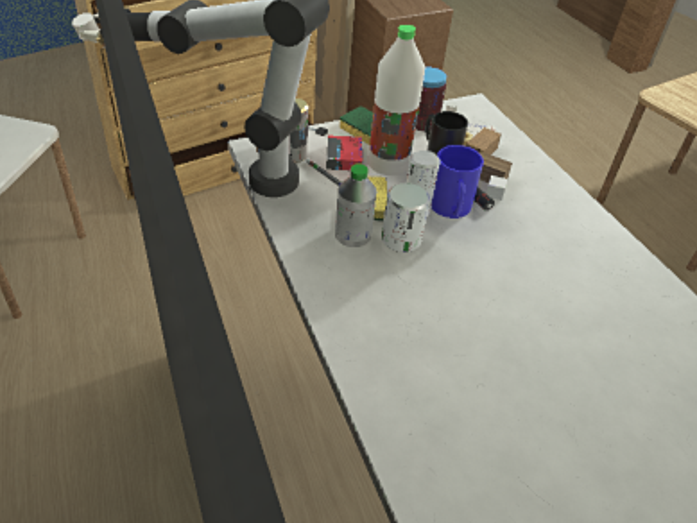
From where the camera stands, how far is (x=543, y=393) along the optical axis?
1.016 m

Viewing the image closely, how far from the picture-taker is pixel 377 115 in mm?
1271

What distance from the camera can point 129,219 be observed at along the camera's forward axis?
7.421 ft

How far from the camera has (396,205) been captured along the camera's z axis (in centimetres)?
112.4

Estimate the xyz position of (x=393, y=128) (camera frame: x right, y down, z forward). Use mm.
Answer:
(89, -266, 1268)

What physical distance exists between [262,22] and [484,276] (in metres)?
0.587

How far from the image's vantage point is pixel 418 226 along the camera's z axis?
115.5 centimetres

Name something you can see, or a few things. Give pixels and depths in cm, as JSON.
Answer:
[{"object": "can", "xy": [405, 217], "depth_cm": 113.2}, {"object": "mug", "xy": [456, 183], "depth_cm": 121.2}, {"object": "bottle", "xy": [396, 104], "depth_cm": 122.9}, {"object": "box", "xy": [343, 153], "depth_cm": 135.2}]

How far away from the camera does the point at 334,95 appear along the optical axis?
2.709 meters

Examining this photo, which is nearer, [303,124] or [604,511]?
[604,511]

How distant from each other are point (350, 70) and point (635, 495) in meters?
2.085

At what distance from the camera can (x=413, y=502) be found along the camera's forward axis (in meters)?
0.882

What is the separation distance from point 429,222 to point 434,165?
0.132 meters

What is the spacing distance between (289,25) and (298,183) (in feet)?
1.239

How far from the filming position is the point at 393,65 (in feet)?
3.883

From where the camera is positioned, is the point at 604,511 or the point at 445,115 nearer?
the point at 604,511

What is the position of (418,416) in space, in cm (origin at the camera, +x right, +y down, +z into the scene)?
(9.8, 22.1, 96.9)
